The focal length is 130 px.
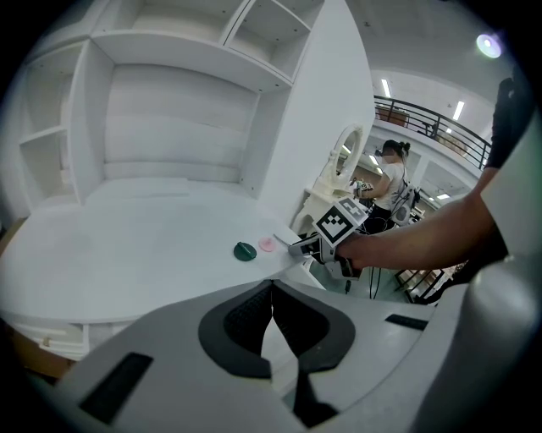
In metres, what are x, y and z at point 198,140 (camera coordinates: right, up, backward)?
(-0.331, 0.358, -0.504)

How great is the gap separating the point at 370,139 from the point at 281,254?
4.885 meters

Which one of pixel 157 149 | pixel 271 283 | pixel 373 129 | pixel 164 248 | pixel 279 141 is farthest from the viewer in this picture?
pixel 373 129

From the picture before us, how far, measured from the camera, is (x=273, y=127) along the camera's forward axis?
471 millimetres

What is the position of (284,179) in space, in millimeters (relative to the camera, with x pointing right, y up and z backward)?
(123, 294, -980)

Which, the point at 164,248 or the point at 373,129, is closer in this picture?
the point at 164,248

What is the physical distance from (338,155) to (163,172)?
1414 mm

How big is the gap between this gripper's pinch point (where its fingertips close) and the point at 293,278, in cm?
33.1

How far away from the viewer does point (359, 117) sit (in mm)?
1066

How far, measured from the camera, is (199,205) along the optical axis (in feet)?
1.322

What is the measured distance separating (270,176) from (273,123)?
0.424 m

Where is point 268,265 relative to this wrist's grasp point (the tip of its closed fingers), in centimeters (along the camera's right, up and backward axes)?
(-0.9, -6.1, -17.6)

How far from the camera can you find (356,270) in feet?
0.740

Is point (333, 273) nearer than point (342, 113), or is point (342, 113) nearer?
point (333, 273)

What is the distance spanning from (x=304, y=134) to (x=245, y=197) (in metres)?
0.686

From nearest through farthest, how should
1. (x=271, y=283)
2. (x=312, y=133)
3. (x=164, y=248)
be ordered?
(x=271, y=283)
(x=164, y=248)
(x=312, y=133)

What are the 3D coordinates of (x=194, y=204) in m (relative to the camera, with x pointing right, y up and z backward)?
(-0.257, 0.044, -0.402)

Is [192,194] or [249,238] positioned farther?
[192,194]

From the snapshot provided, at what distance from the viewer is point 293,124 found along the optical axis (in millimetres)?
736

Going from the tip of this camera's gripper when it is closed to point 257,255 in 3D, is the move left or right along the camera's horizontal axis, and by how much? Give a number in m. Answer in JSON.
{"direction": "left", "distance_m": 0.038}

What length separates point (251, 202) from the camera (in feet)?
1.817

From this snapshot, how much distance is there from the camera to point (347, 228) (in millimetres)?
202

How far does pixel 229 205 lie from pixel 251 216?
0.102 meters

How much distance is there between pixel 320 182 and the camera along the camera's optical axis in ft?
3.958

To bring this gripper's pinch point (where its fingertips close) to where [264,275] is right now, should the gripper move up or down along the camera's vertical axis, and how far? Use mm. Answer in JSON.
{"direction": "down", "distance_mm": 71}

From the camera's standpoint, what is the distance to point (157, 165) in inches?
17.24

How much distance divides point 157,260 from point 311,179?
1.242 metres
